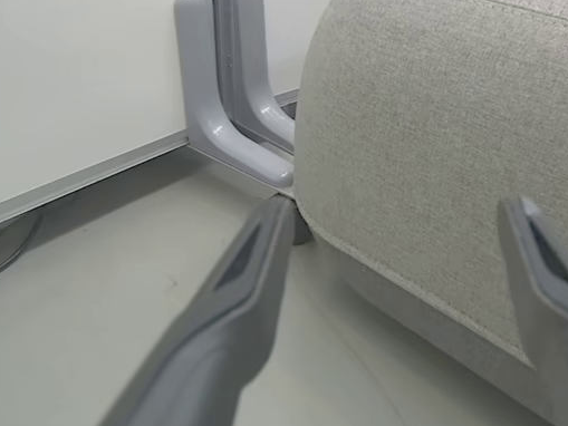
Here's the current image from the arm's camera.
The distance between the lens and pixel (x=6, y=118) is 544 mm.
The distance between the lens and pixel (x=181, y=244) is 640 mm.
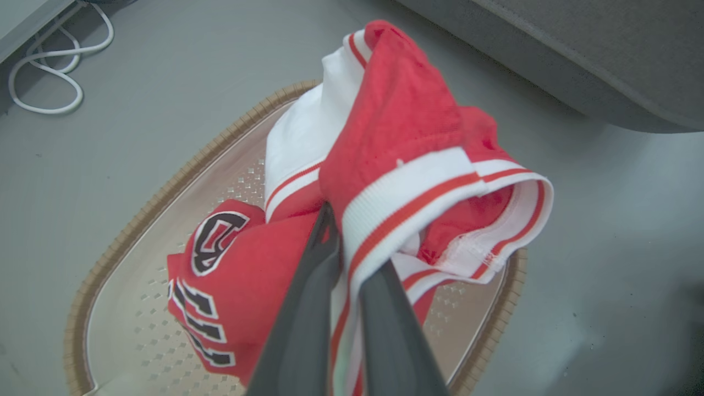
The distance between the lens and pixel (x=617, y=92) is 260 mm.
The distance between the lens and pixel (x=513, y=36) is 295 mm.
